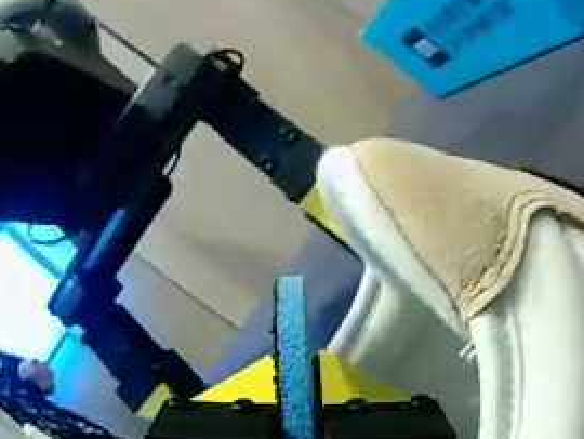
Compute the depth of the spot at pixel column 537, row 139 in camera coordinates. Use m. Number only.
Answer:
0.274
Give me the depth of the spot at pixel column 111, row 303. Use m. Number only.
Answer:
0.185
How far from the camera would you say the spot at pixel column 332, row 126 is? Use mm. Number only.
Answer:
1630
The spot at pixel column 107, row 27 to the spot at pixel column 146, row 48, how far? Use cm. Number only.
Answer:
18.3
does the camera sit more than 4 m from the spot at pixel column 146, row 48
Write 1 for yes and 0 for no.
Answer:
0
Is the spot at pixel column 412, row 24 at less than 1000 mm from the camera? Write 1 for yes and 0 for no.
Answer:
1
